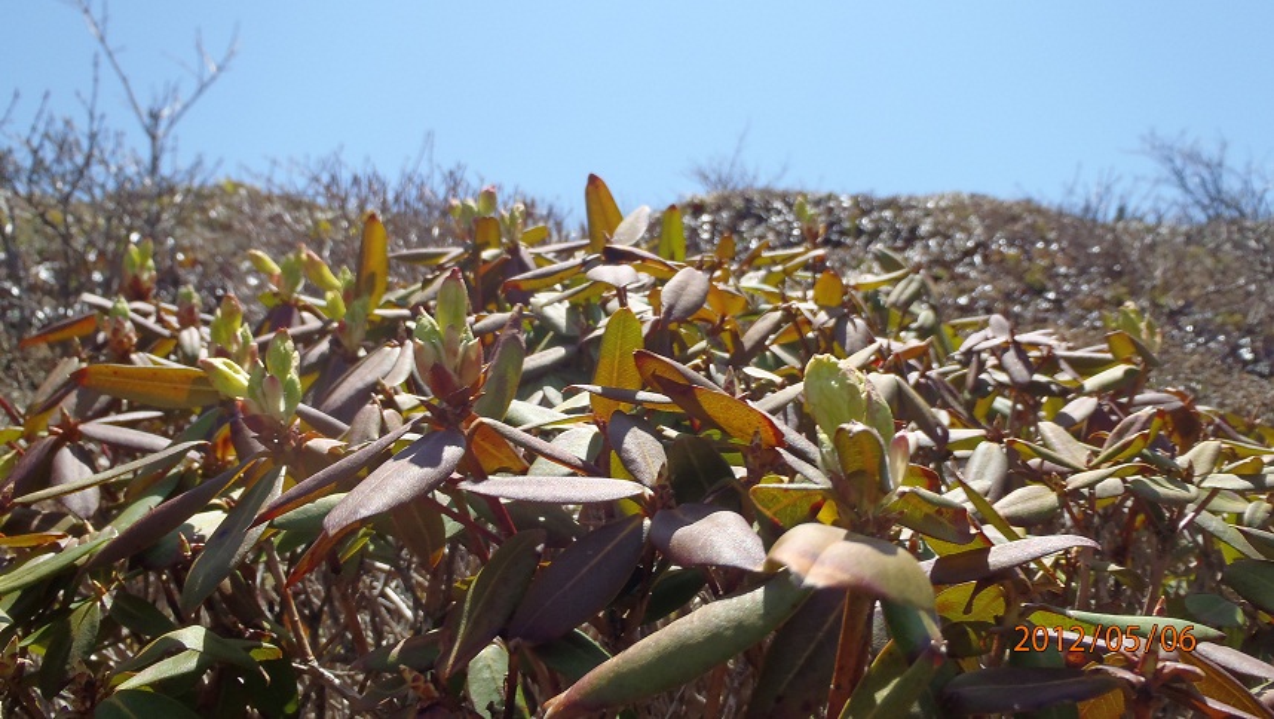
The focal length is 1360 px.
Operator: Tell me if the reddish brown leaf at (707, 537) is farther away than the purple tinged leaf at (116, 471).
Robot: nope
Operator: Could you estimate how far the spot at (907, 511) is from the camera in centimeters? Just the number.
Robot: 49.9
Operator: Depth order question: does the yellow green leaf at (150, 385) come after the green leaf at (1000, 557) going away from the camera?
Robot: yep
